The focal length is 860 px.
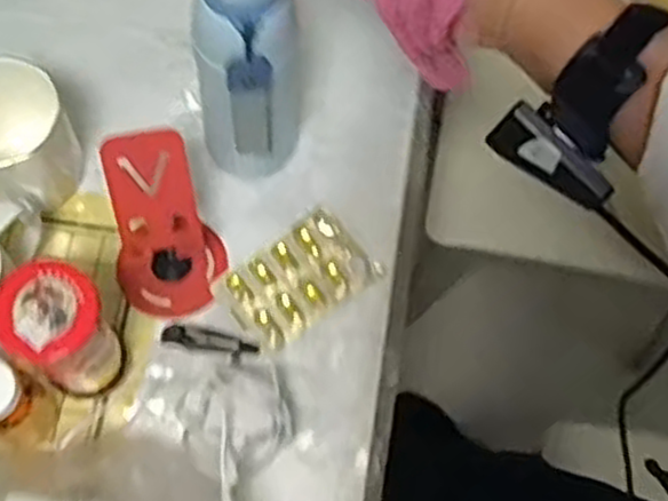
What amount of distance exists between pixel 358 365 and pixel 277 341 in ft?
0.22

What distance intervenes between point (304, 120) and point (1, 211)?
252 millimetres

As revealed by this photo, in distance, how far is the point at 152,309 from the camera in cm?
68.0

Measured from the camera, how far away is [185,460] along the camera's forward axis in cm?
58.8

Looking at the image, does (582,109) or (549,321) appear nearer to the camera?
(582,109)

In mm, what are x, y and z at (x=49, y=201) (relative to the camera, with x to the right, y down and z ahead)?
(-233, -39, 697)

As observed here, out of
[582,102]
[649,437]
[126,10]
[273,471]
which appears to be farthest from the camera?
[649,437]

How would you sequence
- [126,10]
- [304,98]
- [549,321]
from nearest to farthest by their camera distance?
1. [304,98]
2. [126,10]
3. [549,321]

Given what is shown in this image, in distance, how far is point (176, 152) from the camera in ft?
1.95

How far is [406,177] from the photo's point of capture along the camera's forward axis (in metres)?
0.74

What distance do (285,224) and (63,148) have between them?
190mm

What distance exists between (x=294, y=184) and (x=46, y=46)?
26.2cm

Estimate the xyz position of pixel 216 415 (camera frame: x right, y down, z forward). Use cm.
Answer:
(-8.6, 12.0, 61.8)

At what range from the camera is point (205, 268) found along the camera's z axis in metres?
0.69

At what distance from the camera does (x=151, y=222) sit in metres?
0.62

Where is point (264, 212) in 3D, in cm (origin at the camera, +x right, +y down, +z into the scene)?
(-5.9, -3.1, 72.3)

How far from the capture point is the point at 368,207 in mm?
729

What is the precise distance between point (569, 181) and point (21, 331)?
33.1cm

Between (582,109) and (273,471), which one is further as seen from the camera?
(273,471)

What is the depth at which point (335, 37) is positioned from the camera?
0.72 metres

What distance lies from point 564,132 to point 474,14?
0.08 metres

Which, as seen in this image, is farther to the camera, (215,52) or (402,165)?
(402,165)

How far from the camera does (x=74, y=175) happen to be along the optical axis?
27.47 inches
